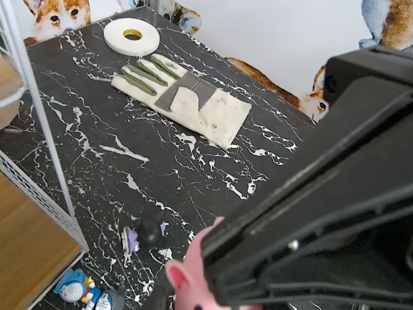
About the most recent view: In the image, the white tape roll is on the left.
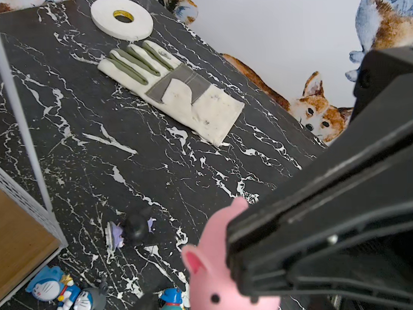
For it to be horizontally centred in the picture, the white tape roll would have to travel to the right.
